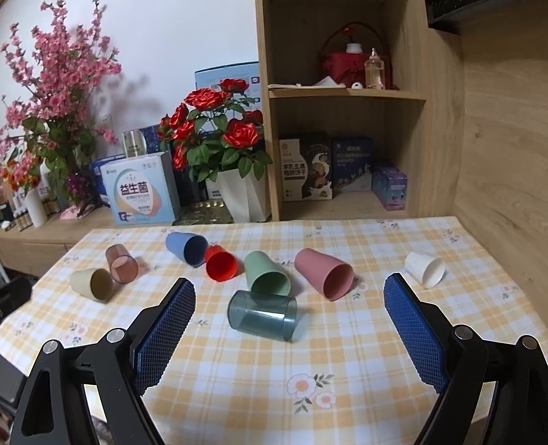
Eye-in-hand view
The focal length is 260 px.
[request] Checking: how far is the yellow checked table at column 359, row 359 from my camera right now?
[reply] 32.5 cm.
[request] Find the distance between pixel column 369, row 285 and the camera.
[reply] 46.5 cm.
[request] What is the distance between the camera and pixel column 381, row 274?
[reply] 49.0 cm.
[request] Camera distance of pixel column 196, row 192?
[reply] 96.8 cm.
